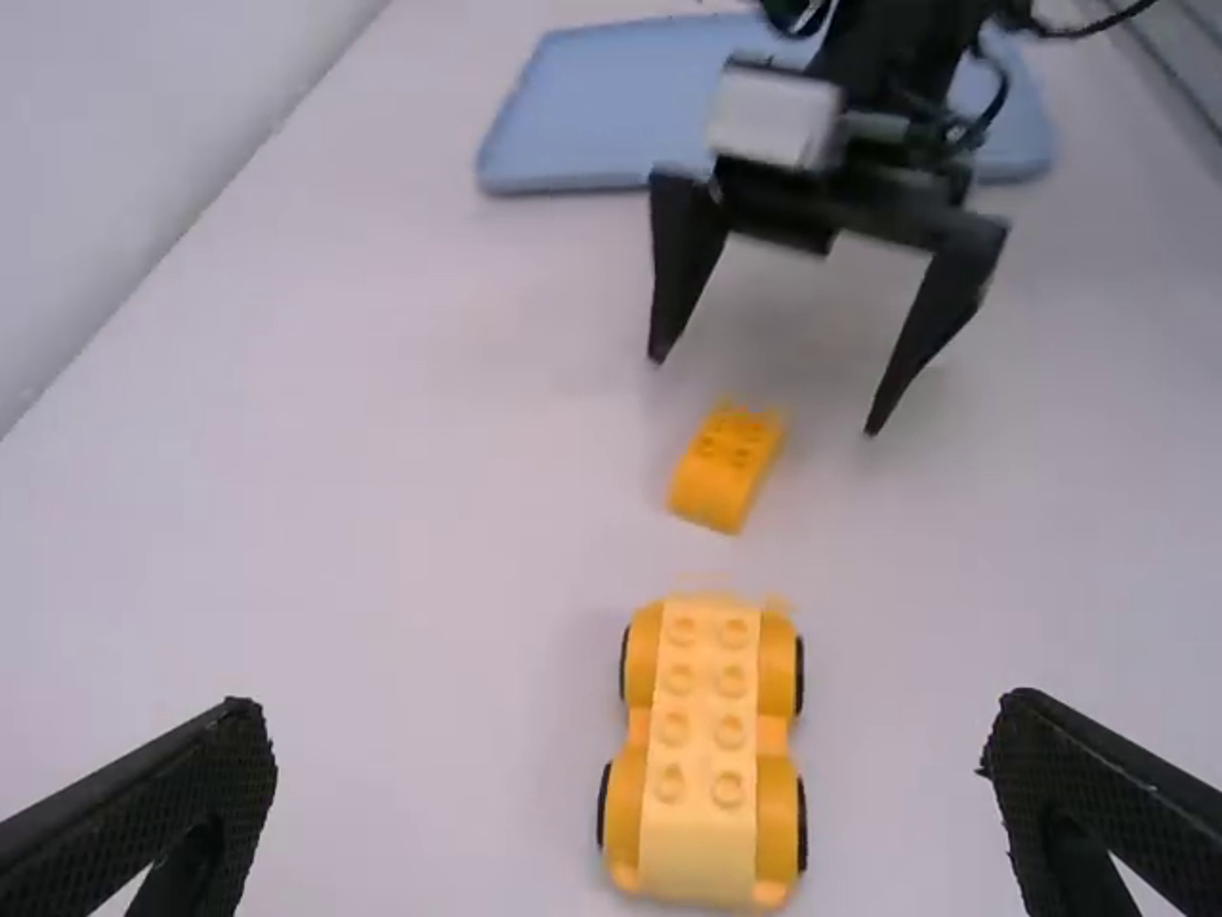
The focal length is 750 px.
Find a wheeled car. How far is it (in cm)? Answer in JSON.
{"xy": [701, 755], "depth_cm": 21.1}
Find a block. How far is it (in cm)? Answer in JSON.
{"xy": [726, 465], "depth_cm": 30.5}
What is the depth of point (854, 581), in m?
0.288
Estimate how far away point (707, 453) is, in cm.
30.9
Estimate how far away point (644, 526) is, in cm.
31.5
